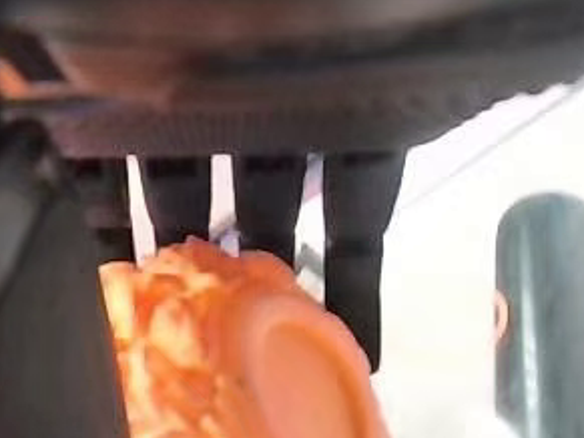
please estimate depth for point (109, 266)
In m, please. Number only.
0.114
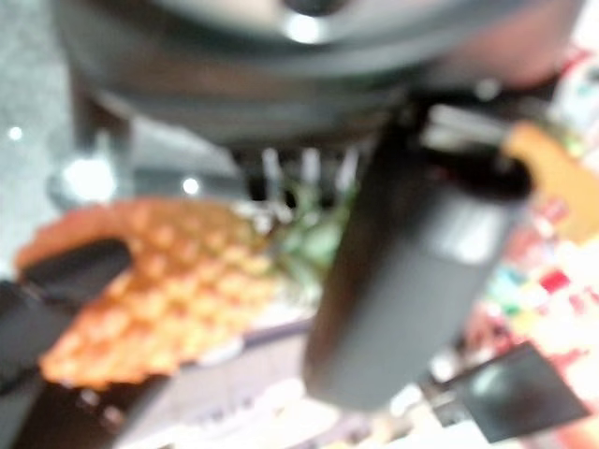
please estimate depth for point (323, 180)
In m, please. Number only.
0.160
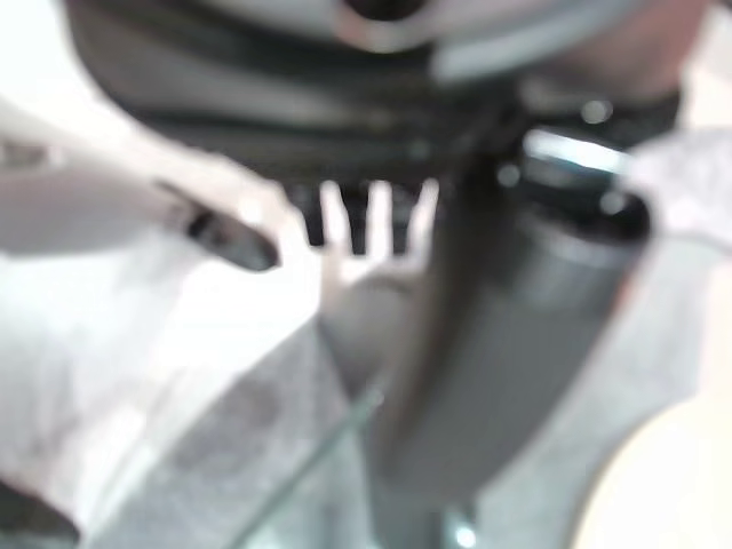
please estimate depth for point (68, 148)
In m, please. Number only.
0.223
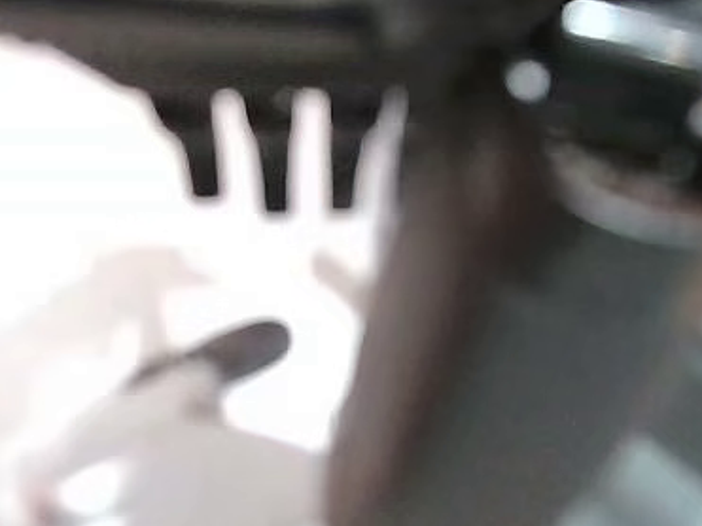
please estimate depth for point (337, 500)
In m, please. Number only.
0.087
